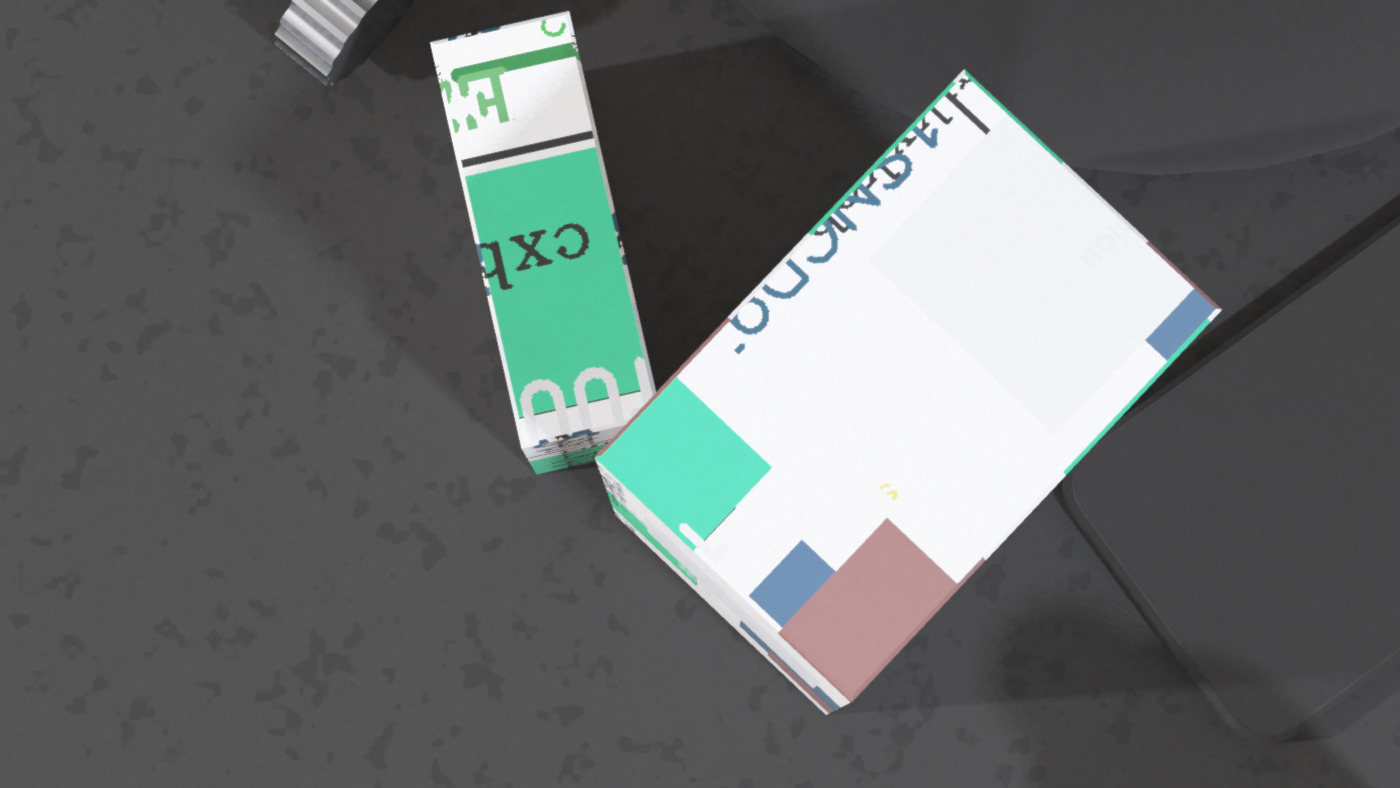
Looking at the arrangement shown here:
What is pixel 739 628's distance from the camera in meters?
0.852

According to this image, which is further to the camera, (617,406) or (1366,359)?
(1366,359)

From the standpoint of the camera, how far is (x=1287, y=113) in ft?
2.843

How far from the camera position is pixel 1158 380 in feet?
2.882

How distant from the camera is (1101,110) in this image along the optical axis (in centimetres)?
86.8

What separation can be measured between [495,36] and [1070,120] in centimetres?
13.2

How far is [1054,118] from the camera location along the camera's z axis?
0.867m

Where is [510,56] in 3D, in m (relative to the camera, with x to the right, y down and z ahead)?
(-0.038, -0.067, 0.813)

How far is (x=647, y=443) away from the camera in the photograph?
71.4cm

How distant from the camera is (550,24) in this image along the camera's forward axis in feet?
2.669

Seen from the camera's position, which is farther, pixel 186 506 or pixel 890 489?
pixel 186 506

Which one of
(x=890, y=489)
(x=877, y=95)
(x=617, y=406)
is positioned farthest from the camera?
(x=877, y=95)

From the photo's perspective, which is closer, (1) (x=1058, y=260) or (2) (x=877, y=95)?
(1) (x=1058, y=260)

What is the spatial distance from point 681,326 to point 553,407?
0.260 ft

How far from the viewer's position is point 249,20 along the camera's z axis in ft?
2.907

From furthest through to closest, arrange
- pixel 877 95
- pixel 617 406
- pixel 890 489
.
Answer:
pixel 877 95
pixel 617 406
pixel 890 489

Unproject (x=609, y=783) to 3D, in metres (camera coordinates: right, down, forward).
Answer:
(-0.019, 0.083, 0.871)

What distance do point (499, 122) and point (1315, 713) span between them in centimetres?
21.6

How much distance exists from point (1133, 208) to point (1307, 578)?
0.290 ft

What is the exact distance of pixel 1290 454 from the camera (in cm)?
86.8

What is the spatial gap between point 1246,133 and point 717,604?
0.499ft

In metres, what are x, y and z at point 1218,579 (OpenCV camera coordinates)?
(0.110, 0.039, 0.866)
